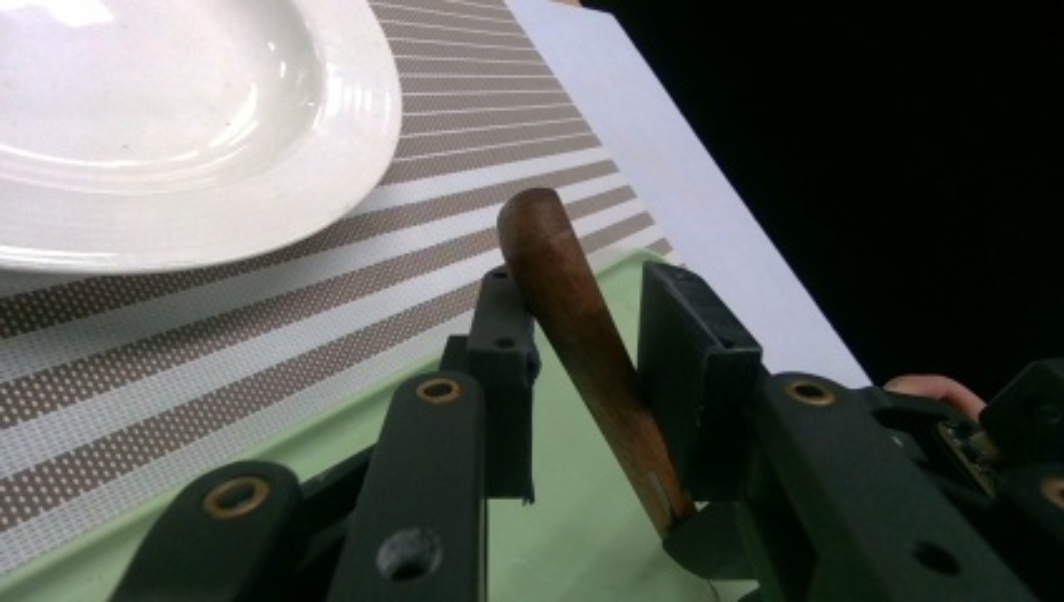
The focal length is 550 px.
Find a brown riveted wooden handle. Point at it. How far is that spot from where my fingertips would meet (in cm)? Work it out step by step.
Where the fingertips would meet: pixel (580, 311), depth ≈ 11.2 cm
Brown riveted wooden handle: pixel (545, 257), depth ≈ 8.6 cm
Ahead = object depth - fingertip depth = 8.6 - 11.2 = -2.6 cm
Right of the fingertips ≈ -0.8 cm
Down from the fingertips ≈ -0.9 cm
Straight-line distance = sqrt(ahead^2 + right^2 + down^2) = sqrt((-2.6)^2 + (-0.8)^2 + (-0.9)^2) = 2.9 cm
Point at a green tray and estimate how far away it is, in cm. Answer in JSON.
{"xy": [573, 545], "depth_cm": 21.6}
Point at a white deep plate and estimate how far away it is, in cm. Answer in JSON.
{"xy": [202, 114], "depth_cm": 19.7}
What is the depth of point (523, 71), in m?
0.376
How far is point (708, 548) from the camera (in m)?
0.115
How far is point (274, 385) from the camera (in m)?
0.176
